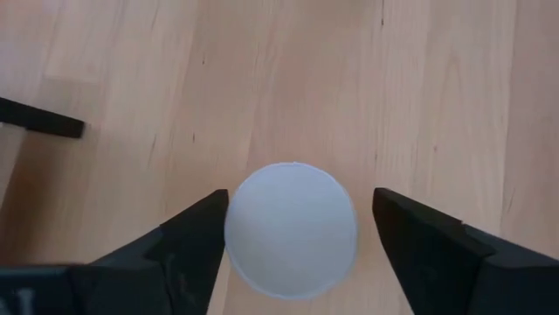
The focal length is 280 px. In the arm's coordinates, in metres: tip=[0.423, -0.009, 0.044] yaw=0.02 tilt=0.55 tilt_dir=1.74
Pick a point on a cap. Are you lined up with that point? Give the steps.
Cap: at (290, 229)
Going straight down, the gripper lands at: (306, 205)
Error right in the picture ≈ -0.005 m
Error up in the picture ≈ -0.008 m
Picture right, in the arm's axes = (cos(yaw), sin(yaw)) = (cos(0.02), sin(0.02)) = (1.000, 0.020)
Picture up, in the arm's axes = (-sin(yaw), cos(yaw)) = (-0.020, 1.000)
Move = error right × picture right + error up × picture up = -0.005 × (1.000, 0.020) + (-0.008) × (-0.020, 1.000) = (-0.005, -0.008) m
New position = tip + move = (0.423, -0.009) + (-0.005, -0.008) = (0.418, -0.017) m
Distance to move = √((-0.005)² + (-0.008)²) = 0.009 m
Lined up (within 0.02 m)? 0.009 < 0.02, so yes
